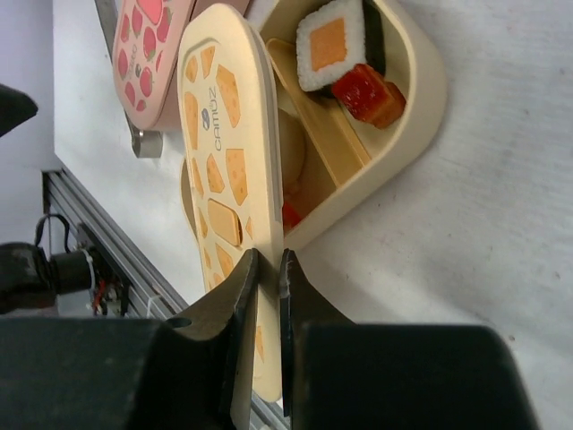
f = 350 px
Who is nearer to the camera, the tan lid near (219, 152) or the surface at (106, 103)?
The tan lid near (219, 152)
Does the surface at (473, 53) or the surface at (35, 146) sit farther from the camera?
The surface at (35, 146)
In this image, is the surface at (165, 252) over 9 inches away from the camera?
Yes
What's the depth to the surface at (108, 194), in inches?
19.3 inches
What's the range from the camera to the surface at (166, 189), in inches?
14.5 inches
